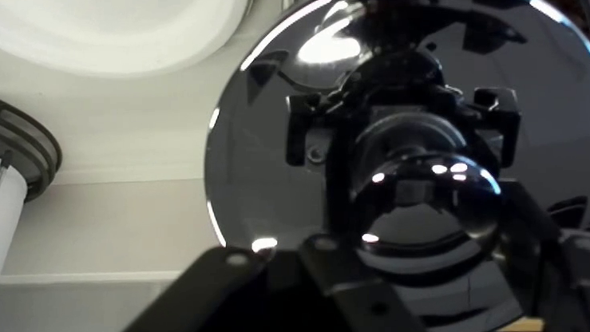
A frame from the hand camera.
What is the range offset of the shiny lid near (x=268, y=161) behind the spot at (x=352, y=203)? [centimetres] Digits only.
3.5
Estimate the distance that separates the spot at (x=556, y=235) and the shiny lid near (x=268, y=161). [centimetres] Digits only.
9.6
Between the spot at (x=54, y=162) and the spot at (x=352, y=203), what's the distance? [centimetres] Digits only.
48.1
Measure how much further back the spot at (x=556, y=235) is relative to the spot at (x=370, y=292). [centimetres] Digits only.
2.9
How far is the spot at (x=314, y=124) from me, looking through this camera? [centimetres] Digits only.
18.9
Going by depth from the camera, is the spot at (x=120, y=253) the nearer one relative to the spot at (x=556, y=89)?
no
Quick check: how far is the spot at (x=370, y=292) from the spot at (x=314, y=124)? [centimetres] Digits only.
9.6
